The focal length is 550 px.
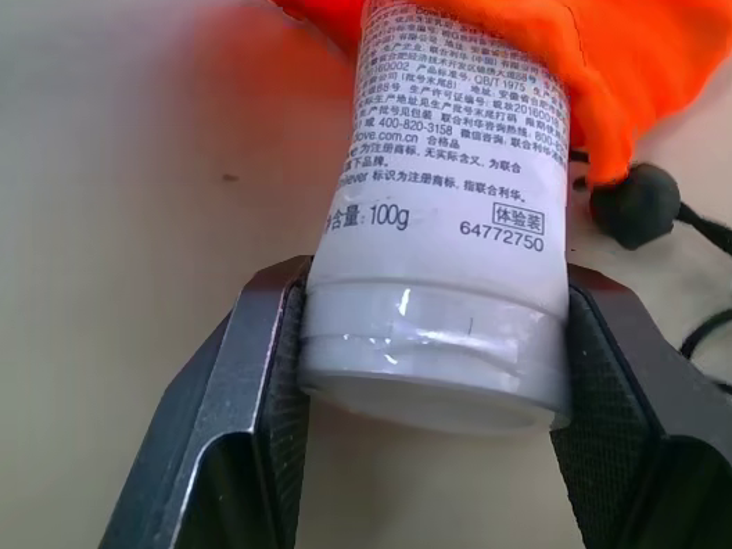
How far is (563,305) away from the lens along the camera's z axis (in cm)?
7.5

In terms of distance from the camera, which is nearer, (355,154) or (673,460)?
(673,460)

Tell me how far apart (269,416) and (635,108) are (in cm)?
9.6

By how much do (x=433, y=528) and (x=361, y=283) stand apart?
3.7 centimetres

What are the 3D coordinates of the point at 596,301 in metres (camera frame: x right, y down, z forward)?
(0.031, 0.004, 0.074)

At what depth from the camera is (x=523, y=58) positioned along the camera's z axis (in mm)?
87

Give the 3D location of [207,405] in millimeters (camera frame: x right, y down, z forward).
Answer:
(-18, 14, 61)

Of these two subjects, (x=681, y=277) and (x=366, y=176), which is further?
(x=681, y=277)

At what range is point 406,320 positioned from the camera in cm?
6.8

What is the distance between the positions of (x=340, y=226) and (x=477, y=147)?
0.023 metres

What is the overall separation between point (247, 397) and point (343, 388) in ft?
0.048

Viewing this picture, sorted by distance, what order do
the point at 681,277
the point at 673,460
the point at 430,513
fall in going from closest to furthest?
the point at 673,460 < the point at 430,513 < the point at 681,277

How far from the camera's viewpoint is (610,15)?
0.352 ft

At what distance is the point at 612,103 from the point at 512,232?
46 mm

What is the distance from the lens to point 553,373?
2.78 inches

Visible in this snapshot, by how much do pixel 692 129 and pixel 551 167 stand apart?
70 millimetres

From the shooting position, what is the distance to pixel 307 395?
0.080m

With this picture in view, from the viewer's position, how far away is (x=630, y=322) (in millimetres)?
69

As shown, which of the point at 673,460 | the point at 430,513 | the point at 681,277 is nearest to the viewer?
the point at 673,460

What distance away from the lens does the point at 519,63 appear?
8.7cm

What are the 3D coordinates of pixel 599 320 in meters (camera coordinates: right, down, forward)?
(0.030, 0.006, 0.071)

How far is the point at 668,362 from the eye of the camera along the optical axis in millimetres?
64
